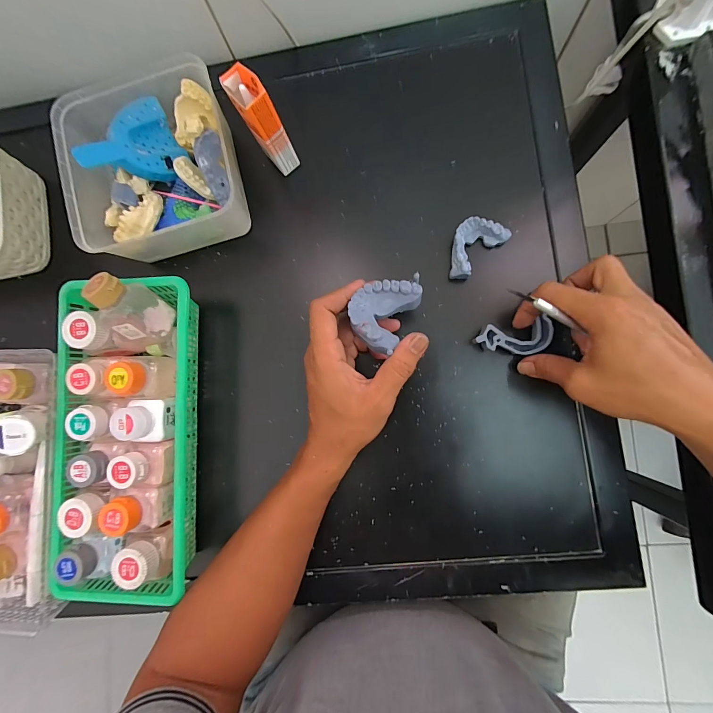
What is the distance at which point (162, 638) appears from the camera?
29.7 centimetres

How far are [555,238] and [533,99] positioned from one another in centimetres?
15.0

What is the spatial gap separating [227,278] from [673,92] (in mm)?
463

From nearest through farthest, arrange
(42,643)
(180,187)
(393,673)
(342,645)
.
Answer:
(393,673), (342,645), (180,187), (42,643)

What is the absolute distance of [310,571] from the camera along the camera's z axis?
35.5 cm

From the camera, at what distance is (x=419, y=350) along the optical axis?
0.921ft

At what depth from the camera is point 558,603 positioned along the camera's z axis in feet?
1.468

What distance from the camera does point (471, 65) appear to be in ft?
1.213

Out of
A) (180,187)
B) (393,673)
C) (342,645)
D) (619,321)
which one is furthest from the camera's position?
(180,187)

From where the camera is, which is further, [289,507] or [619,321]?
[289,507]

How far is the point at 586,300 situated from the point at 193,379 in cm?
37.4

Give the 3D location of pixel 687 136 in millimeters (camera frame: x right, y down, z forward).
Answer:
(293, -195, 306)

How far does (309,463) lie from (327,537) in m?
0.108

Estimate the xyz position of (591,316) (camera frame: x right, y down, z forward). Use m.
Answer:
(0.176, -0.030, 0.260)

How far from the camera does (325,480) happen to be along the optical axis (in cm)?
30.1

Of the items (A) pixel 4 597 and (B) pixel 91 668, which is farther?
(B) pixel 91 668

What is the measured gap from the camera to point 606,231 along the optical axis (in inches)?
20.07

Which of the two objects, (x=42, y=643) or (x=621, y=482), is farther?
(x=42, y=643)

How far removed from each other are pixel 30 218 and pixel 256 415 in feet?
1.109

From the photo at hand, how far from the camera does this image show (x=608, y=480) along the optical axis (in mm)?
330

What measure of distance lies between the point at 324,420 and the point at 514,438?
0.194 meters

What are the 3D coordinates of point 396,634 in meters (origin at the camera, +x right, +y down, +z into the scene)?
(0.038, 0.264, 0.329)

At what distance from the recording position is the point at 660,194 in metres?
0.300
